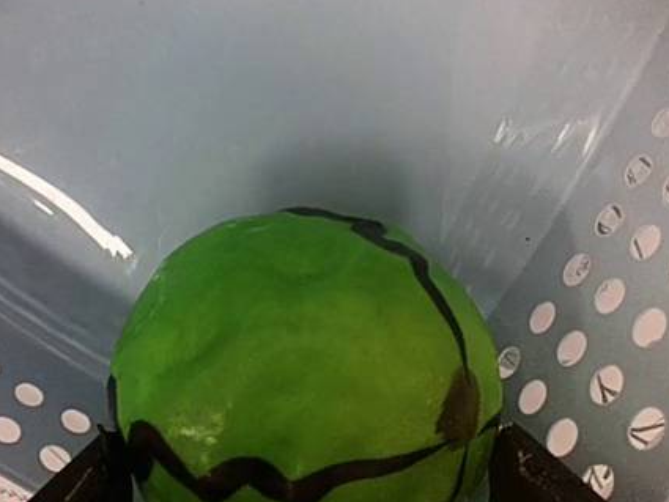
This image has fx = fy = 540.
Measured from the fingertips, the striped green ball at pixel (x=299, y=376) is 3 centimeters away.
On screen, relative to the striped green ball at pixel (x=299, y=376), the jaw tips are lower.
